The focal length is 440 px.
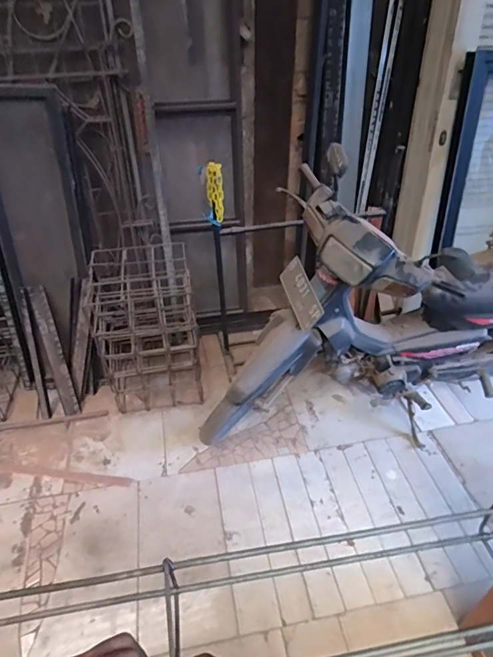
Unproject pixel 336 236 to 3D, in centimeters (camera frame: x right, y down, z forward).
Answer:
(27.2, -28.0, 132.1)

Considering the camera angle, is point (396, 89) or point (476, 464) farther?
point (396, 89)

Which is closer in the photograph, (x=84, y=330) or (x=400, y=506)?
(x=400, y=506)

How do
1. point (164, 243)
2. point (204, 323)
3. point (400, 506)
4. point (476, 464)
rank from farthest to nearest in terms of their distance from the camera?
point (204, 323) → point (164, 243) → point (476, 464) → point (400, 506)

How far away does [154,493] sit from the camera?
1.748m

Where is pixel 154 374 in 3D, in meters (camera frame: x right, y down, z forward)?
(-0.440, 0.223, 2.093)

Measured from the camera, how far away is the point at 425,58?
208.8 cm

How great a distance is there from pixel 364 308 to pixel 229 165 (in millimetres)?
1009

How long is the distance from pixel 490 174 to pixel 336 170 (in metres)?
1.224

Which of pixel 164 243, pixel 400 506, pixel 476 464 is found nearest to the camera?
pixel 400 506

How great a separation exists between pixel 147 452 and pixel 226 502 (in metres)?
0.505

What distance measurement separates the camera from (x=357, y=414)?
2.001m

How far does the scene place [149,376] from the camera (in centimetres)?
209.7

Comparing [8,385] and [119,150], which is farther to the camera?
[8,385]

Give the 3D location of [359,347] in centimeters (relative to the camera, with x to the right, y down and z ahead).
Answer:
(44.9, 7.6, 173.2)

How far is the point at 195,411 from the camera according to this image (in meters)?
2.090

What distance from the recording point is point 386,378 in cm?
181.3

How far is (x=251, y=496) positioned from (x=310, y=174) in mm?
1220

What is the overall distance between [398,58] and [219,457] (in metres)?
2.141

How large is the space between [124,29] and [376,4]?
1224 millimetres

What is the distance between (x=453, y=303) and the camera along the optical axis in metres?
1.590

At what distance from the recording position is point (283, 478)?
5.856 feet

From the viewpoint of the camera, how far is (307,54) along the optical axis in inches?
86.08
